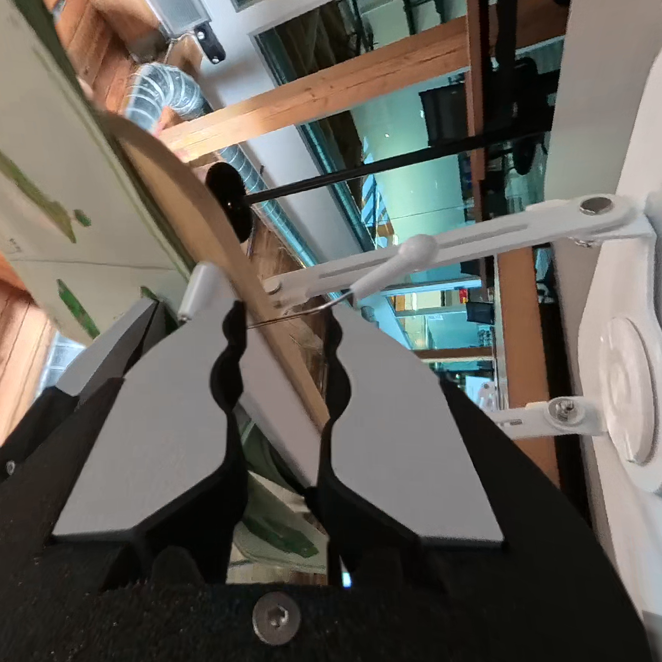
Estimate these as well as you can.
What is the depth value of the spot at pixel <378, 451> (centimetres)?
7.7 centimetres
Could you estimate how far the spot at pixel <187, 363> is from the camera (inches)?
3.7 inches
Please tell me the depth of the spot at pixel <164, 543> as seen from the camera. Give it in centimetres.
6.0 centimetres
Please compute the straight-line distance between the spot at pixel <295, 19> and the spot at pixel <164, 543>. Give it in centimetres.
462.0 centimetres
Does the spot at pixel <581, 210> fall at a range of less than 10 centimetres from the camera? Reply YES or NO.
NO
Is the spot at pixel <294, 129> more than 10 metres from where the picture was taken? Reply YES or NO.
NO
